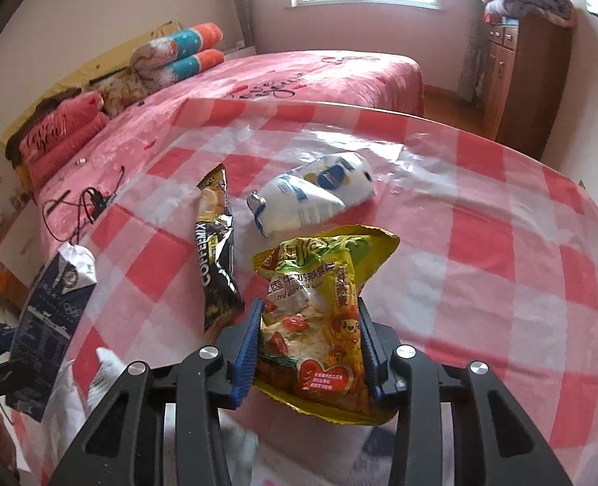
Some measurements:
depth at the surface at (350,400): 3.0in
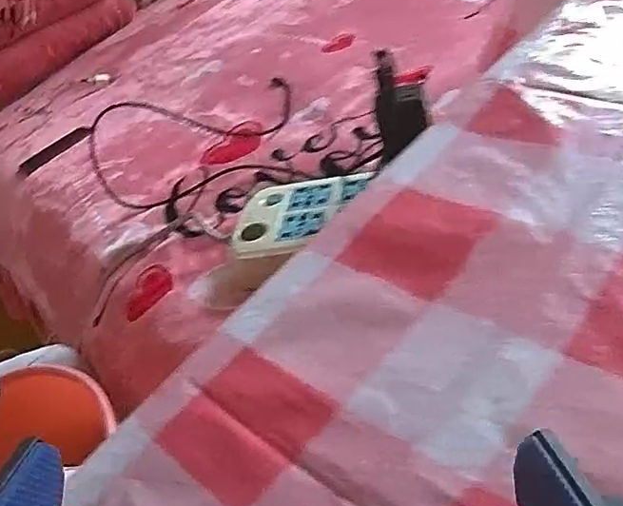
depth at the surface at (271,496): 7.3in
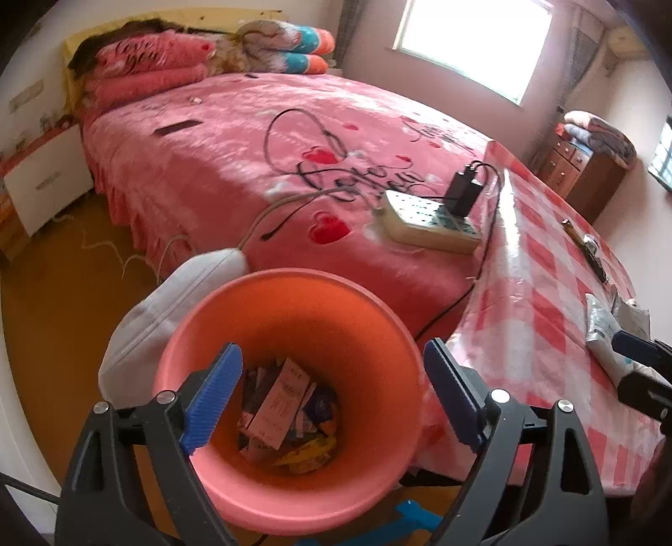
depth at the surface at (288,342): 12.1in
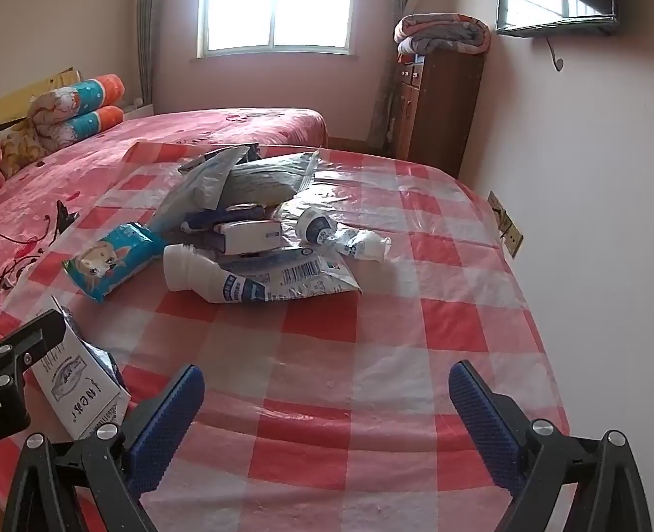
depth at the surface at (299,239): 12.7in
